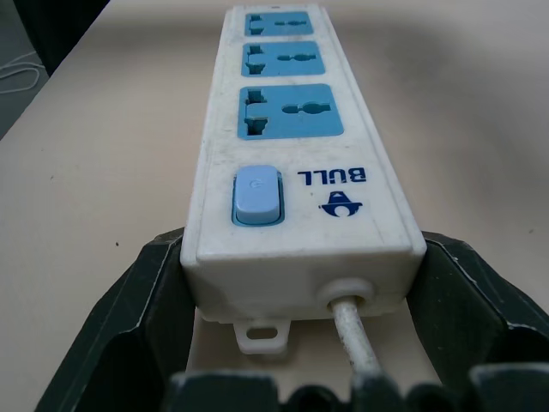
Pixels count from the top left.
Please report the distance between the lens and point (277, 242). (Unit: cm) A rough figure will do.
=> 7 centimeters.
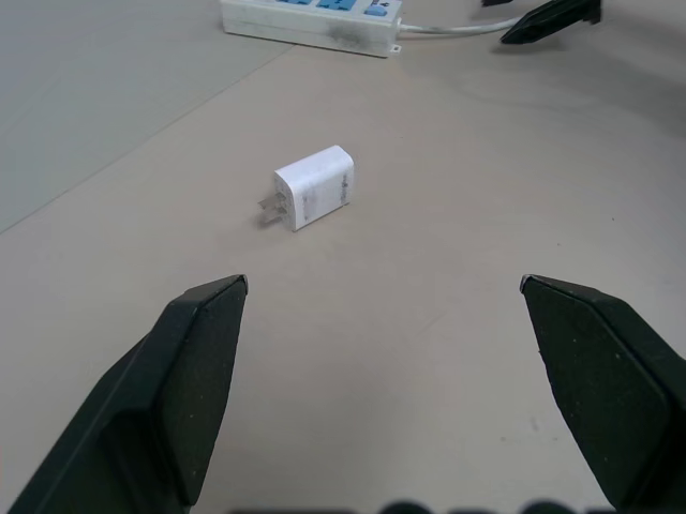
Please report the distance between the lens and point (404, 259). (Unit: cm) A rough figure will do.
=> 24 centimeters.
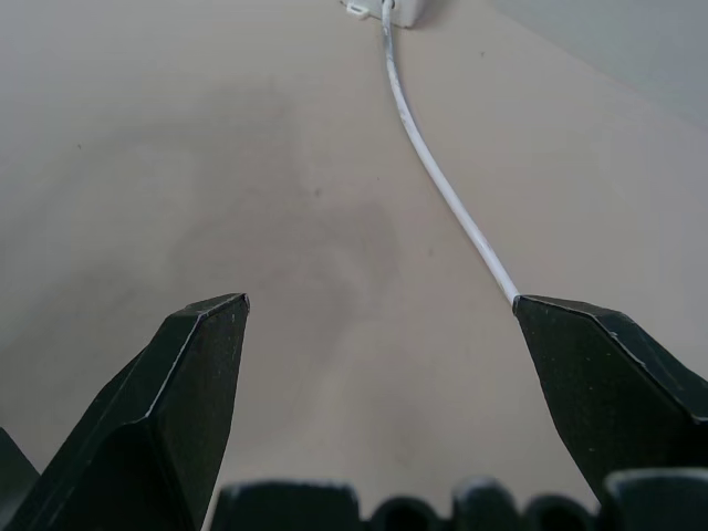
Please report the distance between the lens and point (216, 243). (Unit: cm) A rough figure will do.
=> 21 centimeters.
